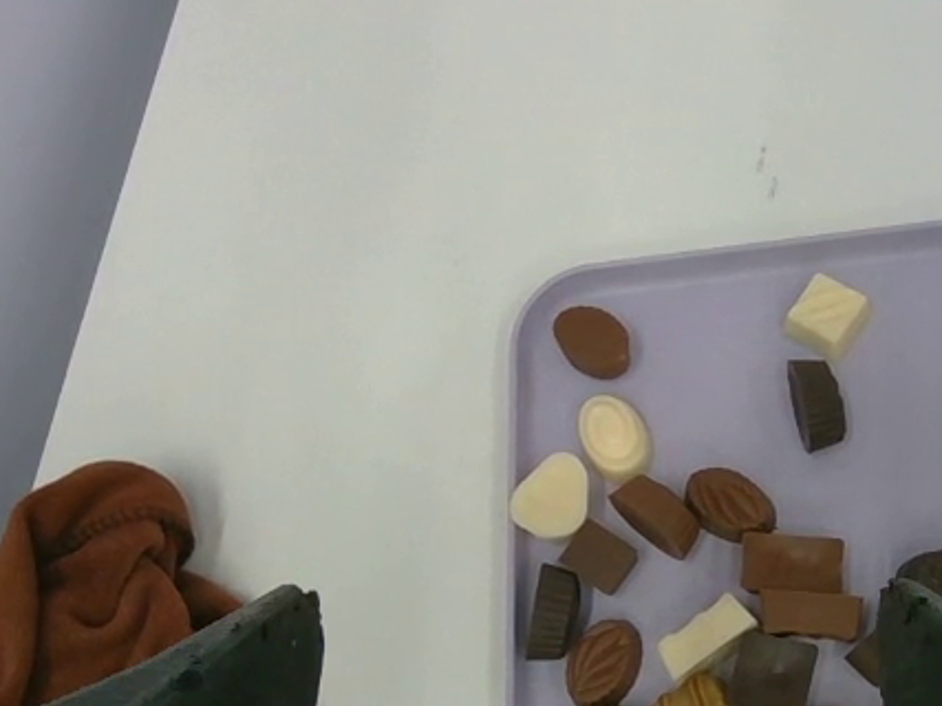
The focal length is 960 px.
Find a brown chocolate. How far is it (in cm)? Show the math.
Position in the image: (733, 508)
Edge pixels: (705, 467), (747, 530)
Span in pixels = √((747 − 705)² + (530 − 467)²) = 76 px
Physical span ≈ 2.8 cm
Distance from the camera = focal length × physical span / span in pixels = 960 × 2.8 / 76 = 35.4 cm
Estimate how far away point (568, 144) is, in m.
0.439
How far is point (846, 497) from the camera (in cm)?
35.9
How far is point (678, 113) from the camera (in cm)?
43.2
